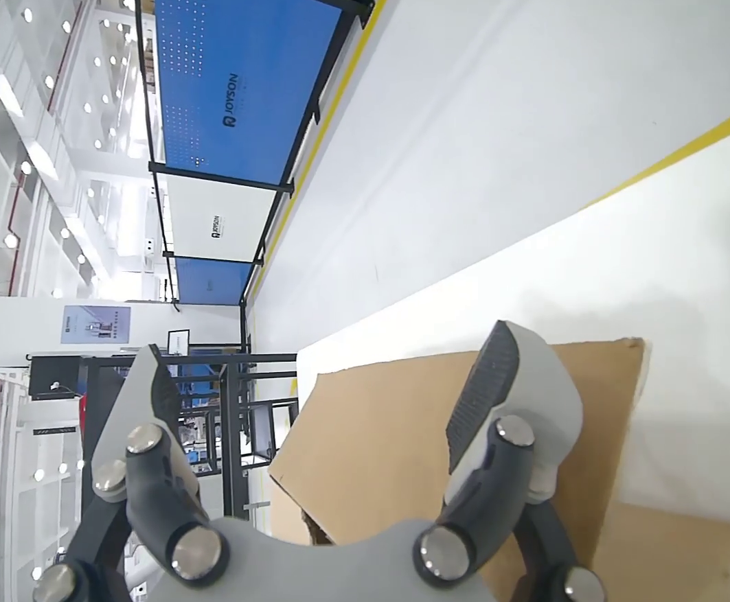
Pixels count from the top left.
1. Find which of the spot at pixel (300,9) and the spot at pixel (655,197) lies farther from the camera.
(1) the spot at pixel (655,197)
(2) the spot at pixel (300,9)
2
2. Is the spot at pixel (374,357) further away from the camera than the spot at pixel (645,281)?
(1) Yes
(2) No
1
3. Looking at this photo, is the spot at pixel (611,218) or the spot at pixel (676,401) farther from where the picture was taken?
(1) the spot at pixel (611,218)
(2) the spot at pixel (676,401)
1
